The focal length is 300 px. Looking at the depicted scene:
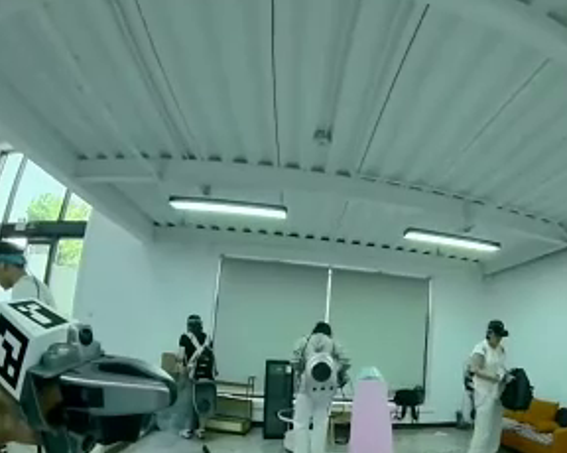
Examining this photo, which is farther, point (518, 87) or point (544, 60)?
point (518, 87)

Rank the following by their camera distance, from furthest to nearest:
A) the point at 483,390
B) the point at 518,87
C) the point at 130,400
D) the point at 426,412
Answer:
the point at 426,412, the point at 483,390, the point at 518,87, the point at 130,400

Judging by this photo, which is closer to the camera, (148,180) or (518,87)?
(518,87)

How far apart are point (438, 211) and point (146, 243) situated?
465.4 centimetres

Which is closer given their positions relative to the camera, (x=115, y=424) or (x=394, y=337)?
(x=115, y=424)

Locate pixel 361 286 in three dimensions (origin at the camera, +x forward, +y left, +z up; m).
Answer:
(4.992, -1.326, -1.014)

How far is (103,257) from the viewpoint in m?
5.27

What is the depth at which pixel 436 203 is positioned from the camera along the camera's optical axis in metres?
2.97

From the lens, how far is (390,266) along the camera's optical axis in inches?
195.73

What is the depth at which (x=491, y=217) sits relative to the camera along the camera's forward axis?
290.5cm

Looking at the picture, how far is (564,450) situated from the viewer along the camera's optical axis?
1.61 m

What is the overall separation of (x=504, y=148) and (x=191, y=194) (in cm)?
349.9

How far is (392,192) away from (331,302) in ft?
8.38

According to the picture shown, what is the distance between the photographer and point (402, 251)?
5.05 m

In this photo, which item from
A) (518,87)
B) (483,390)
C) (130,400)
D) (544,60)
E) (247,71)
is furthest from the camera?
(483,390)

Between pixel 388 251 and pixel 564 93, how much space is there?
388.8 centimetres

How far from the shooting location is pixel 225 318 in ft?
16.24

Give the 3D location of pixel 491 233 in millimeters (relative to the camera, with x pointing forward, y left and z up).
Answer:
(3632, -2906, 56)

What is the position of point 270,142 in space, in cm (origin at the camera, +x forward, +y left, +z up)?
(283.6, 12.7, 75.4)

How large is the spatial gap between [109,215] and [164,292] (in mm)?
1573

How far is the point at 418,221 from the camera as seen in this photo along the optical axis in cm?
382.1

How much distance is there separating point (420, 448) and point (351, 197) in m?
3.46

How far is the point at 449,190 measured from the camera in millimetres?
2908
